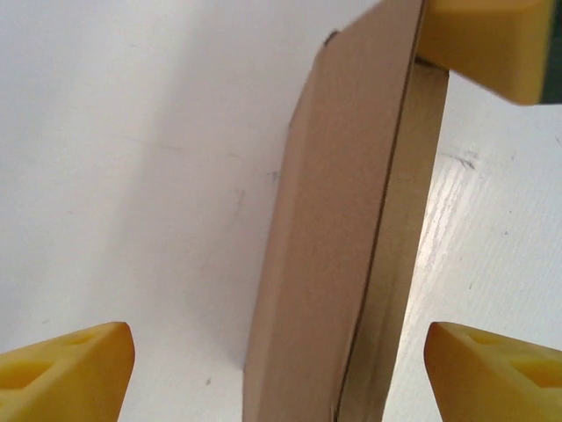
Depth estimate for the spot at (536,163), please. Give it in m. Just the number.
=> 0.219
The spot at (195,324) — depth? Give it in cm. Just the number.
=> 20.1
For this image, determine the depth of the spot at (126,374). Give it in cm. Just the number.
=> 9.2
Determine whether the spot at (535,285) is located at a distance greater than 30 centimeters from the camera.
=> Nope
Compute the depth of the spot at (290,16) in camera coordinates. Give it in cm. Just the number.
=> 20.8
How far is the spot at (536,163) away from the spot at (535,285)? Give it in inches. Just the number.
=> 3.1
